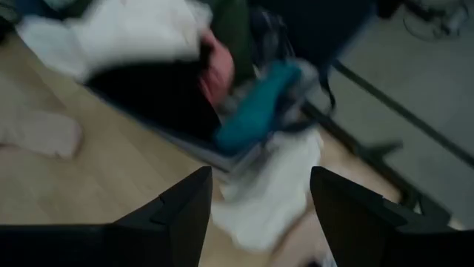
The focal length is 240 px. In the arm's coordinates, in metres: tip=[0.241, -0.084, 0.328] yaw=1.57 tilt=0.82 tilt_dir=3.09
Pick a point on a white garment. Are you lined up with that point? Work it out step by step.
White garment: at (270, 194)
Where the gripper would land if it went straight down: (235, 228)
Gap right in the picture: about 0.053 m
Gap up in the picture: about 0.048 m
Picture right, in the arm's axes = (cos(yaw), sin(yaw)) = (cos(1.57), sin(1.57)) = (0.001, 1.000)
Picture up, in the arm's axes = (-sin(yaw), cos(yaw)) = (-1.000, 0.001)
Move = gap right * picture right + gap up * picture up = 0.053 * (0.001, 1.000) + 0.048 * (-1.000, 0.001) = (-0.048, 0.053) m
Goal = tip + move = (0.241, -0.084) + (-0.048, 0.053) = (0.193, -0.031) m
Length of the move = sqrt((-0.048)^2 + 0.053^2) = 0.072 m
Lined up (within 0.02 m)? 0.072 >= 0.02, so no
